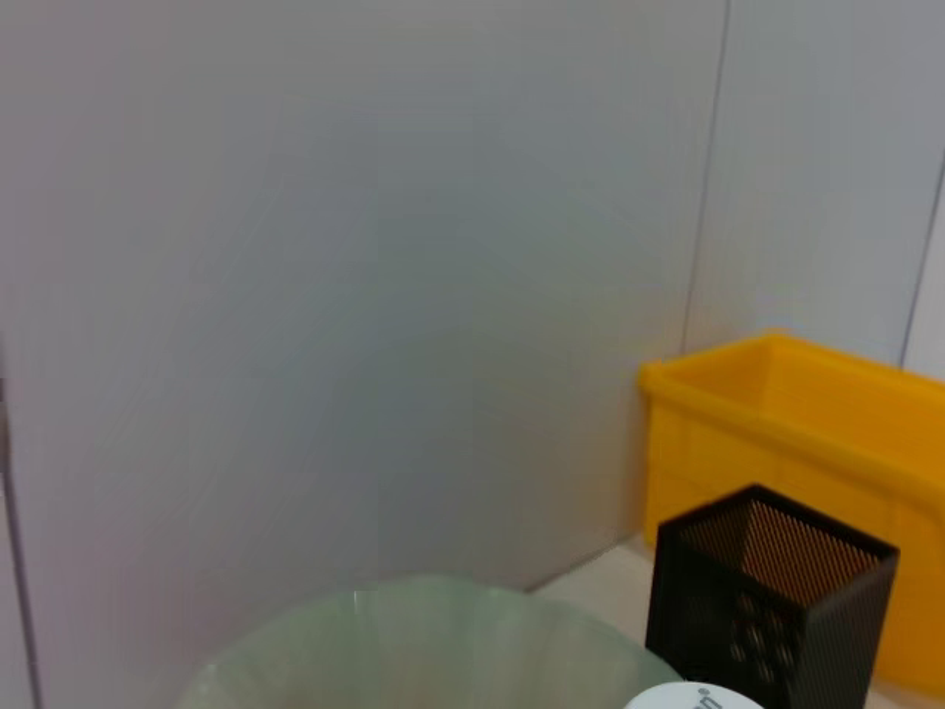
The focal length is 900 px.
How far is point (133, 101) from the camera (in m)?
0.298
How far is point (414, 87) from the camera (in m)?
0.377
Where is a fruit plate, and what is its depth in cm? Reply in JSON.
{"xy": [414, 634], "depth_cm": 39.9}
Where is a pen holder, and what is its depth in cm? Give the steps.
Pixel: (768, 607)
Endpoints: (653, 570), (881, 625)
Apparent size = √((881 - 653)² + (625 - 570)²) = 235 px
True size ≈ 9.6 cm
Distance = focal length × true size / apparent size = 900 × 9.6 / 235 = 36.8 cm
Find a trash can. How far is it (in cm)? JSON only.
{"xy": [798, 429], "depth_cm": 47.4}
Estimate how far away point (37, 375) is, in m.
0.300
